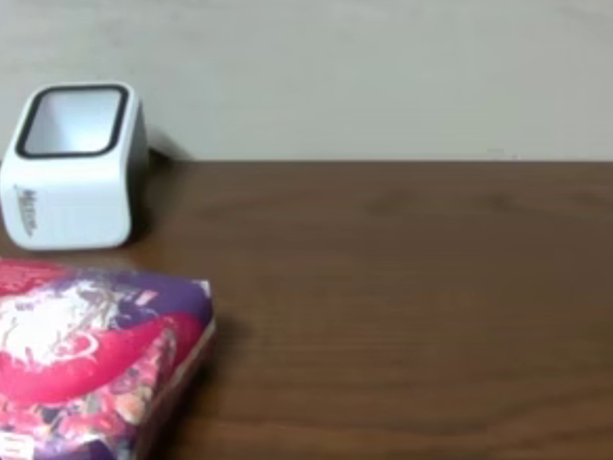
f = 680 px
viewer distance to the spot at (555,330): 38.0 centimeters.
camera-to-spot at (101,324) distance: 30.6 centimeters.
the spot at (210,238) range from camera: 49.8 centimeters.
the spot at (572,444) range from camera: 30.4 centimeters.
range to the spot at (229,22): 56.9 centimeters.
